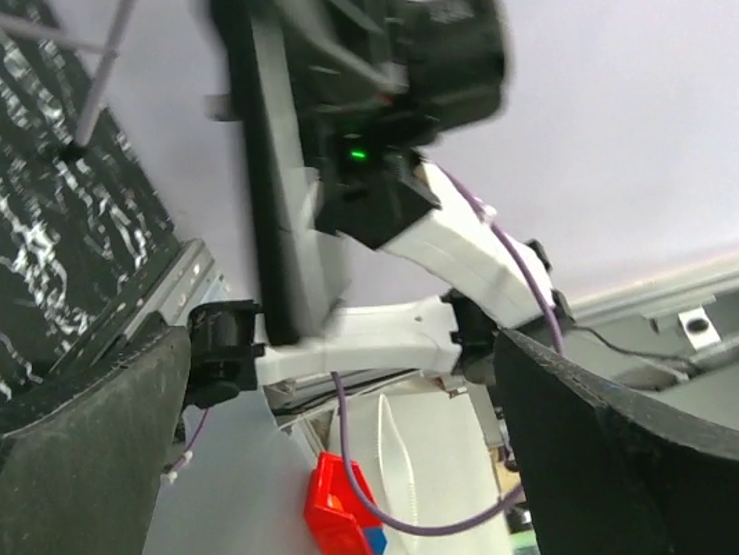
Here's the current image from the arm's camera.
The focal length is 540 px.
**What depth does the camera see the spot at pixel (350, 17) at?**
I'd estimate 18.4 centimetres.

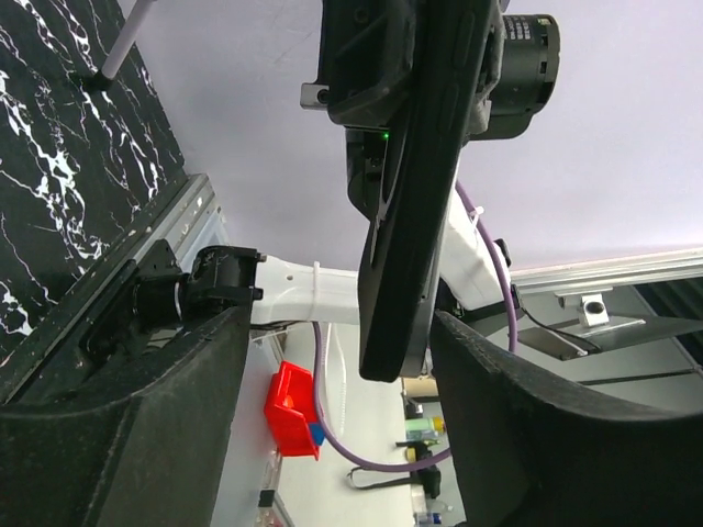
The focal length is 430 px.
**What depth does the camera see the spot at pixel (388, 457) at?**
I'd estimate 236.4 centimetres.

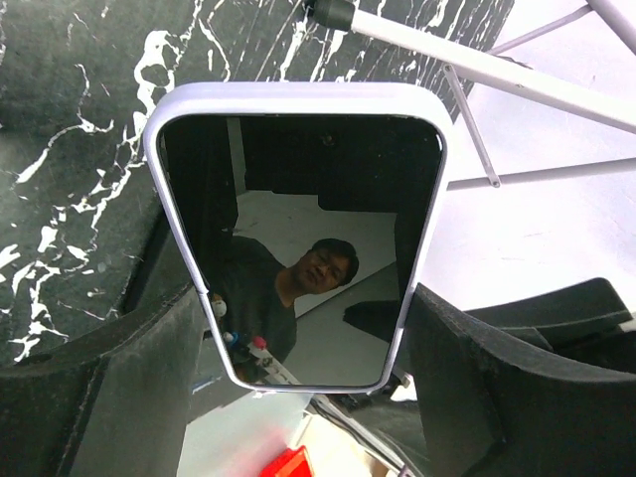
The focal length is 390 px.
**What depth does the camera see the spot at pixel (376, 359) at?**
I'd estimate 16.3 centimetres.

